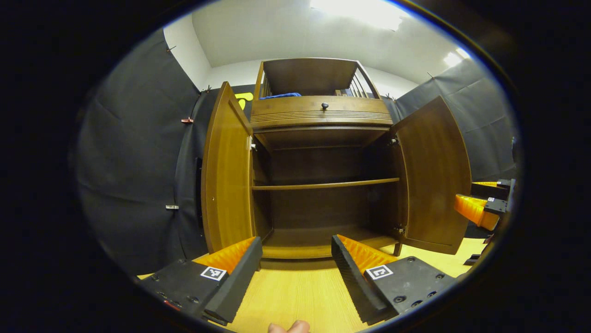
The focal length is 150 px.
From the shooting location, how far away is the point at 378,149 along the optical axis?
1.988ft

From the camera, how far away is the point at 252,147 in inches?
19.91

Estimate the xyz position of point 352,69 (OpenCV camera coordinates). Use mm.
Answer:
(364, -696, 662)

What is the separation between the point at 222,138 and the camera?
0.257m

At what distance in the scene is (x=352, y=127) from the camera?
50.0 centimetres

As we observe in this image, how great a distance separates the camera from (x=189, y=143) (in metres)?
0.885

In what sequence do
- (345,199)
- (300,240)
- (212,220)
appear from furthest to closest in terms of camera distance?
(345,199)
(300,240)
(212,220)

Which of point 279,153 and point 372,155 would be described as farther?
point 279,153

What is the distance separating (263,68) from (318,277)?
1215mm

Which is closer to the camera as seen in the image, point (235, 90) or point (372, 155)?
point (372, 155)

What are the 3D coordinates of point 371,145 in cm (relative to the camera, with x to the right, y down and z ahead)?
(40.0, -13.7, 67.7)

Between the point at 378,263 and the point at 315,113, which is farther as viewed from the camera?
the point at 315,113

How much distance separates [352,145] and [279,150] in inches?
17.55

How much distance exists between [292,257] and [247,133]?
51.8 cm

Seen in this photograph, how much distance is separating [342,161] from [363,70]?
642 millimetres

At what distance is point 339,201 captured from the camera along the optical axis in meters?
0.837

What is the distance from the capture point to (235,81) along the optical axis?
1.271m

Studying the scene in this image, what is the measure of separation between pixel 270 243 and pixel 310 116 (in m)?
0.630

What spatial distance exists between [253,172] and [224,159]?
252 millimetres

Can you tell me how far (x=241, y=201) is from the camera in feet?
1.253

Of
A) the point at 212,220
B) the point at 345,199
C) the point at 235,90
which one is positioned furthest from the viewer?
the point at 235,90

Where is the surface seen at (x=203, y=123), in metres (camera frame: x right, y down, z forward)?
(-0.707, -0.407, 0.953)

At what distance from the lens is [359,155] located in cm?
85.8
